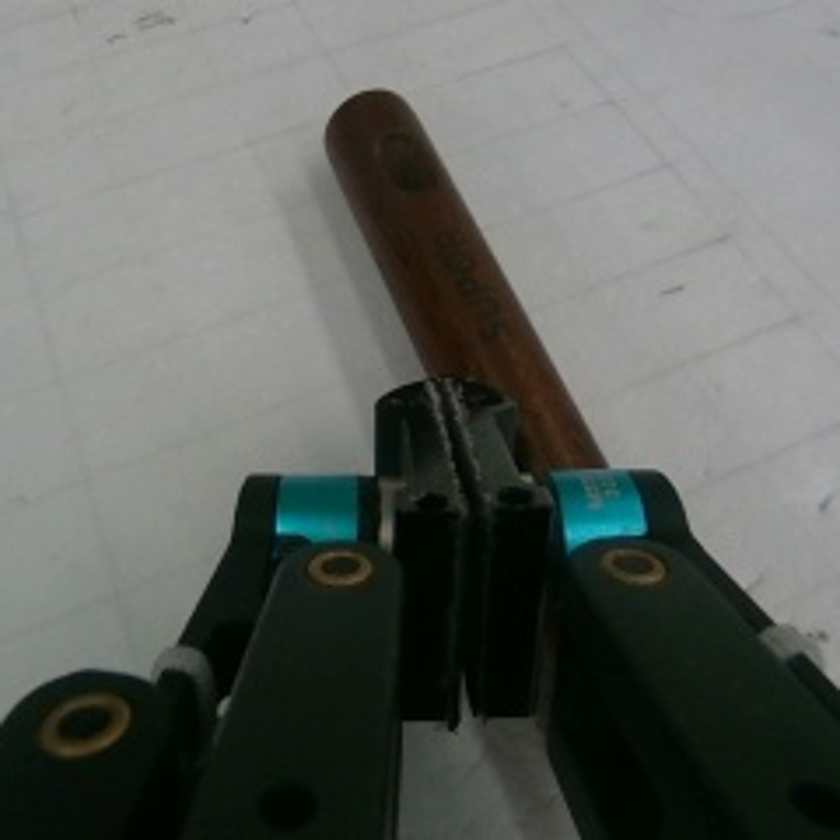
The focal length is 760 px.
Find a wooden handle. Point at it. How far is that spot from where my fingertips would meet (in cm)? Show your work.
Where the fingertips would meet: at (419, 463), depth ≈ 11.2 cm
Wooden handle: at (470, 330), depth ≈ 10.8 cm
Ahead = object depth - fingertip depth = 10.8 - 11.2 = -0.4 cm
Right of the fingertips ≈ 0.7 cm
Down from the fingertips ≈ -1.9 cm
Distance = √(ahead² + right² + down²) = √((-0.4)² + 0.7² + (-1.9)²) = 2.1 cm
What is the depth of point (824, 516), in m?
0.110
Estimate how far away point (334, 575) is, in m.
0.066
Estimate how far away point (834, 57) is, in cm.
15.9
